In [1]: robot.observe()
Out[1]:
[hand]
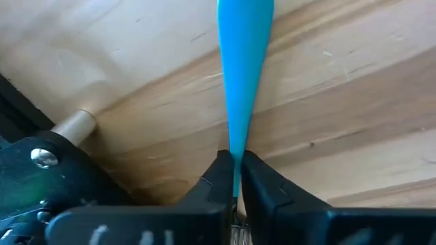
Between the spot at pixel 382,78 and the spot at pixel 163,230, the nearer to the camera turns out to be the spot at pixel 163,230.
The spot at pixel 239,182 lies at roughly 10.4cm from the camera.
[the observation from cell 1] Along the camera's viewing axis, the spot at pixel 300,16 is 6.9cm out.
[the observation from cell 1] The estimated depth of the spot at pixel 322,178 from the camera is 11.4cm.
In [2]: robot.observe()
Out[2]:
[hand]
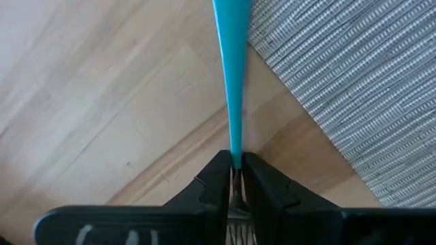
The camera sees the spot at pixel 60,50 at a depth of 8.9cm.
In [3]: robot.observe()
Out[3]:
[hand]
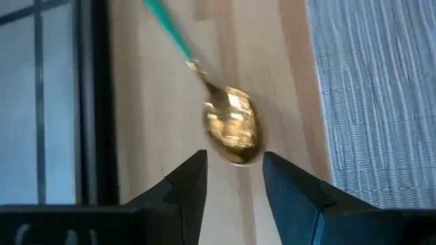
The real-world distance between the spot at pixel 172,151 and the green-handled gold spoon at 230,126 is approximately 4.4cm.
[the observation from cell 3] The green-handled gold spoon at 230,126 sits 12.7cm from the camera.
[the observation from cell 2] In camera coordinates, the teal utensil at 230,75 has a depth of 8.9cm.
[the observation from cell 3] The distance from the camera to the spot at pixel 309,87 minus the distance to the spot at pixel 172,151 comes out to -2.1cm.
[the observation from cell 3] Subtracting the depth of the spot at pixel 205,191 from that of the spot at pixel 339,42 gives 2.6cm.
